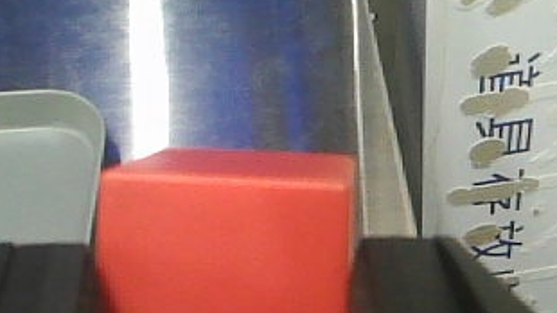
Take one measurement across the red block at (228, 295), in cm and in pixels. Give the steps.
Actual size ≈ 3.1 cm
Opposite edges: (103, 290), (347, 300)
Size in the image = √((347 - 103)² + (300 - 290)²) = 244 px
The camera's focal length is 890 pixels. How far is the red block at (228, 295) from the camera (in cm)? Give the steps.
Distance from the camera = focal length × actual size / size in the image = 890 × 3.1 / 244 = 11.3 cm
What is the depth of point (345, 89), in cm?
42.6
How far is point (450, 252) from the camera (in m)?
0.104
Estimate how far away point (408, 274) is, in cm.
10.5
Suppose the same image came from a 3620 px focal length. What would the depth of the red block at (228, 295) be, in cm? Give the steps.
Distance from the camera = focal length × actual size / size in the image = 3620 × 3.1 / 244 = 46.0 cm
